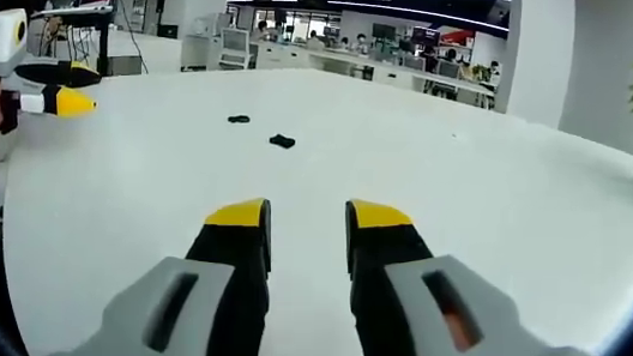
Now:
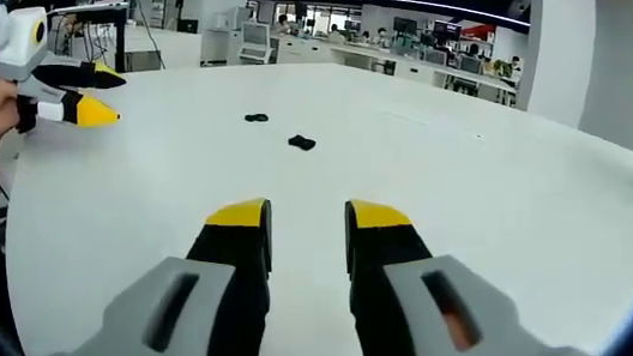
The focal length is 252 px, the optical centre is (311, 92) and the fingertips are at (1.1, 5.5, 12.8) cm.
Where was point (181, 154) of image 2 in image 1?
[167, 153]
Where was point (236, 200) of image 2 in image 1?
[235, 200]
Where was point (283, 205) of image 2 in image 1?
[279, 204]
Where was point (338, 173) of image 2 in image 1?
[326, 172]
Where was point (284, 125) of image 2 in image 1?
[266, 126]
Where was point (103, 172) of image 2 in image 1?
[91, 171]
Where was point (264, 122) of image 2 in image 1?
[246, 123]
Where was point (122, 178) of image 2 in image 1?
[110, 177]
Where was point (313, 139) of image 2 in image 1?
[293, 138]
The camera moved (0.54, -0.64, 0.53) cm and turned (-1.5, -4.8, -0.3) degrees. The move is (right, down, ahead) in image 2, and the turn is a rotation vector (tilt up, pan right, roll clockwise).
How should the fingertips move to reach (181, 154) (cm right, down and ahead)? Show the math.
In image 1: (167, 153)
Lens distortion: too large to triangulate
Estimated depth ≈ 24.5 cm
Right of the camera ≈ -14.3 cm
Down from the camera ≈ 6.8 cm
From the fingertips = (right, down, depth) − fingertips = (-14.3, 6.8, 24.5) − (1.1, 5.5, 12.8) = (-15.4, 1.3, 11.7) cm
Between the fingers? no
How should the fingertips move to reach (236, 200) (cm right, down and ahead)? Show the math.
In image 1: (235, 200)
Lens distortion: too large to triangulate
Estimated depth ≈ 19.3 cm
Right of the camera ≈ -6.4 cm
Down from the camera ≈ 9.2 cm
From the fingertips = (right, down, depth) − fingertips = (-6.4, 9.2, 19.3) − (1.1, 5.5, 12.8) = (-7.5, 3.7, 6.5) cm
Between the fingers? no
